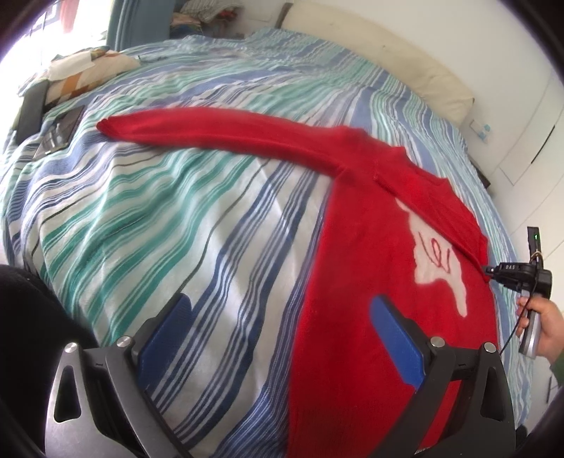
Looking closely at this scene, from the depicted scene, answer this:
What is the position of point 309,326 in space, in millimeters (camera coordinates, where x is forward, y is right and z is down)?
(135, 21, 62)

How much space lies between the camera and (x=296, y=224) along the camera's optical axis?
0.19 metres

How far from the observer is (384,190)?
0.28 meters

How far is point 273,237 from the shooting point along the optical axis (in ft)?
0.57

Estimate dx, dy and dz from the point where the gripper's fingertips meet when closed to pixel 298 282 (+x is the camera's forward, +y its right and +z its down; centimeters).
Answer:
(2.7, 1.5, 0.2)

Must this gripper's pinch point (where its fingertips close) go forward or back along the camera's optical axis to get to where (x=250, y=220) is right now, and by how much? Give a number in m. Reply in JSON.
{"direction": "forward", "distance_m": 0.046}

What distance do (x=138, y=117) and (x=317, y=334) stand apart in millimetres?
331

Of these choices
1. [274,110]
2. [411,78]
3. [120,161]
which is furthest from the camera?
[411,78]

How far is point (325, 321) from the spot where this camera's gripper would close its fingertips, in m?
0.04

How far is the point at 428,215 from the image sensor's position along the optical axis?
0.885ft

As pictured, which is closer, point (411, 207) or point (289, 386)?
point (289, 386)

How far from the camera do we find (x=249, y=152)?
0.23 m

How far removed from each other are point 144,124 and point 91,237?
187 mm

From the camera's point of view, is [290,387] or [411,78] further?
[411,78]

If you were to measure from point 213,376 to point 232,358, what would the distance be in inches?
0.66

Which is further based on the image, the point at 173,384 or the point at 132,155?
the point at 132,155

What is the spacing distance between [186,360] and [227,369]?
0.95 inches

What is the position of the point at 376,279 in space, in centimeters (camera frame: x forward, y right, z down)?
(17.8, 8.8, 4.2)

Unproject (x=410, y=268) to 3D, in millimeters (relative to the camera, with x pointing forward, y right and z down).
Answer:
(200, 141, 38)

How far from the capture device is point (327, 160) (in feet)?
0.84

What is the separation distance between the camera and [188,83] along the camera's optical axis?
336 millimetres

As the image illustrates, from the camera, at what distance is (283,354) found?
0.12 m

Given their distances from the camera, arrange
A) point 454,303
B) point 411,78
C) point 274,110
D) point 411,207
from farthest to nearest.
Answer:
point 411,78
point 274,110
point 411,207
point 454,303

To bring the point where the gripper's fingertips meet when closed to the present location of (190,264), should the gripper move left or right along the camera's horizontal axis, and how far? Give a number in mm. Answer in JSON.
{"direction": "left", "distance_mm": 59}

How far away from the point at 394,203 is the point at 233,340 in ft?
0.84

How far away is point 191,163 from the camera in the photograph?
197 millimetres

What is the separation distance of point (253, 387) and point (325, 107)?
1.649ft
